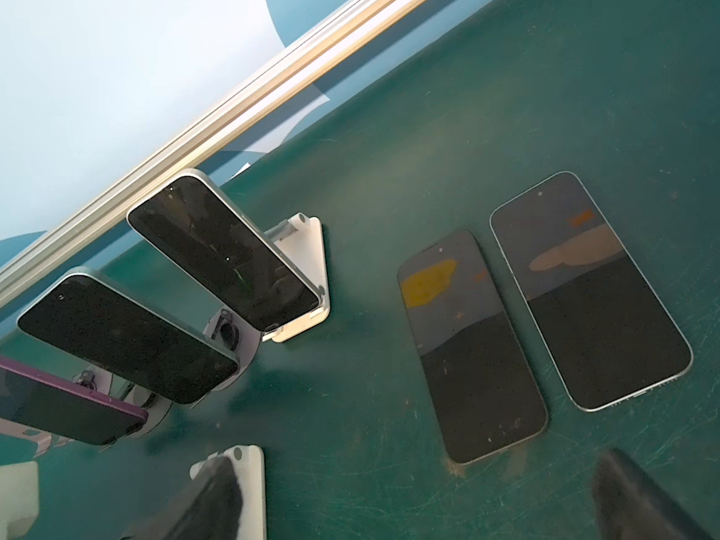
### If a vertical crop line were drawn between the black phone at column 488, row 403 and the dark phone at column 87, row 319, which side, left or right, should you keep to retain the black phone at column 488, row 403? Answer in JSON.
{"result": "right"}

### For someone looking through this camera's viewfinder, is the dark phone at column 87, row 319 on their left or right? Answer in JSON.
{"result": "left"}

